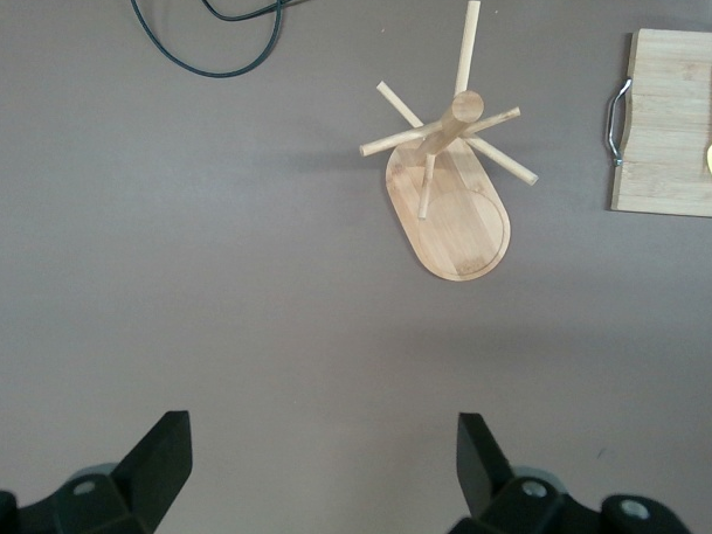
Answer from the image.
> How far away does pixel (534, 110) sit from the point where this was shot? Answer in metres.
Maybe 0.629 metres.
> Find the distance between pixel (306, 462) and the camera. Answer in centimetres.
Its depth is about 68.3 centimetres.
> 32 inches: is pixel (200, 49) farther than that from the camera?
no
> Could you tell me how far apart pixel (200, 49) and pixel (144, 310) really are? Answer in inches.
Around 15.0 inches.
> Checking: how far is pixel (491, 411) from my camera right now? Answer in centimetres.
I'd say 67.1 centimetres.
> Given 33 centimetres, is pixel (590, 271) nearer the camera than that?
no
